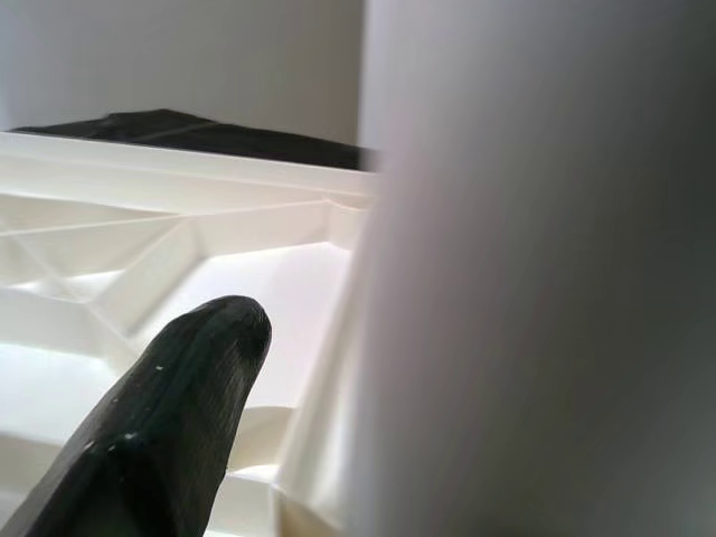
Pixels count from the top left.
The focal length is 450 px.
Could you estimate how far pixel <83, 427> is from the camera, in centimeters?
Approx. 6.3 centimetres.

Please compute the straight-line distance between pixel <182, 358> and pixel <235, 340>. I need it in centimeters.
Approx. 1.0 centimetres.

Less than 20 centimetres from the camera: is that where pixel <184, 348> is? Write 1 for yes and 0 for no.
1

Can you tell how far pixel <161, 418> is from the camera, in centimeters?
Approx. 6.1 centimetres.

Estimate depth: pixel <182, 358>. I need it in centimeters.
Approx. 7.1 centimetres.

